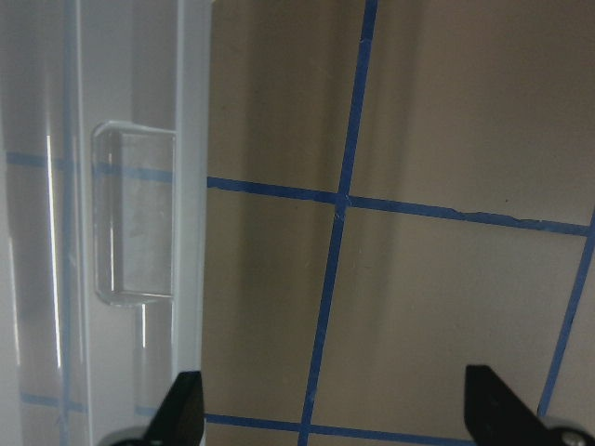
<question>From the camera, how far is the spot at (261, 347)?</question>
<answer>16.7 inches</answer>
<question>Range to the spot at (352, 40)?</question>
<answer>14.3 inches</answer>
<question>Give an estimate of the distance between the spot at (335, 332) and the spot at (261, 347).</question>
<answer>2.9 inches</answer>
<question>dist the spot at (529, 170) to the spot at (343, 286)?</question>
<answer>7.8 inches</answer>
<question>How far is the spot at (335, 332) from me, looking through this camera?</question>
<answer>16.6 inches</answer>
